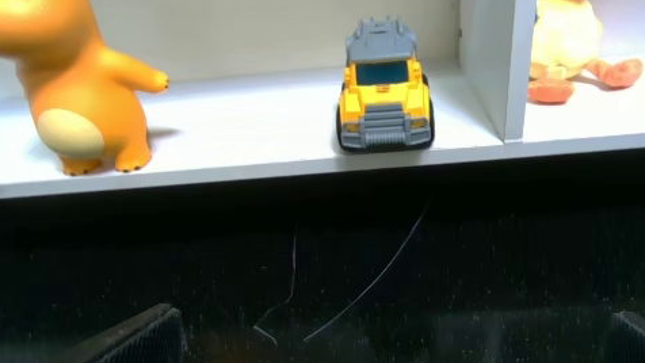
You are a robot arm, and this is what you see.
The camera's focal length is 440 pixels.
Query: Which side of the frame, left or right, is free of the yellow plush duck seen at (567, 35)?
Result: left
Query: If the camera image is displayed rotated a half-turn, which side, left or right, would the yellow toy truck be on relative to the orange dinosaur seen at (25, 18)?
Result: left
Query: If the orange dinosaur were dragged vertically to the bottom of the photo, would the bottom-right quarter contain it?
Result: no
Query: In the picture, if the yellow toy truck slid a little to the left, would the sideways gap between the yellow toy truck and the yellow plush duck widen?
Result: yes
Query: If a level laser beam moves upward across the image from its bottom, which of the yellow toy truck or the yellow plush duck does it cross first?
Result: the yellow toy truck
